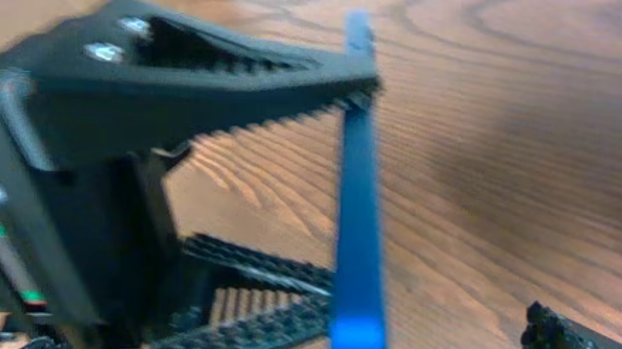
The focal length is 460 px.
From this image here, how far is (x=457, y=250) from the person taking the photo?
1.044ft

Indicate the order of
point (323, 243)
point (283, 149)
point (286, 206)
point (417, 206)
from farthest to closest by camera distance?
point (283, 149) → point (286, 206) → point (323, 243) → point (417, 206)

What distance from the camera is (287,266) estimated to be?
6.57 inches

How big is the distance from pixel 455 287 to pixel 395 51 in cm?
24.9

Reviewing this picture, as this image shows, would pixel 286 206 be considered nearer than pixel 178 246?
No

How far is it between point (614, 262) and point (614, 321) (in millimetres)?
34

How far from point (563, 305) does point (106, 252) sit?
253mm

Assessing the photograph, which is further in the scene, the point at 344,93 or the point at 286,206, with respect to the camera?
the point at 286,206

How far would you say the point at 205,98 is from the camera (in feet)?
0.304

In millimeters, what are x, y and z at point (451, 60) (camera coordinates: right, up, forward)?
(121, 99, 413)

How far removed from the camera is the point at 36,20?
2.380ft

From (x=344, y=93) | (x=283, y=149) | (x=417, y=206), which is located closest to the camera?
(x=344, y=93)

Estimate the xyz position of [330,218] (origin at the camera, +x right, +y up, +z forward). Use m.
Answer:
(0.016, -0.038, 0.395)

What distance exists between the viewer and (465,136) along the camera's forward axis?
0.363 metres

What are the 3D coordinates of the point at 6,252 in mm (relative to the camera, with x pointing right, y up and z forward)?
(-69, -18, 98)

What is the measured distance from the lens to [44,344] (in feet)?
0.276

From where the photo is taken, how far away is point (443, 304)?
303 millimetres

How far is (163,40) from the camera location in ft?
0.396

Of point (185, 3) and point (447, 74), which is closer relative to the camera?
point (447, 74)

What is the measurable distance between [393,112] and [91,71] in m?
0.354

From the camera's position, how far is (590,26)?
1.170 feet

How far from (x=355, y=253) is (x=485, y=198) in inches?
11.17

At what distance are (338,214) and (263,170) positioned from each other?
0.406 m
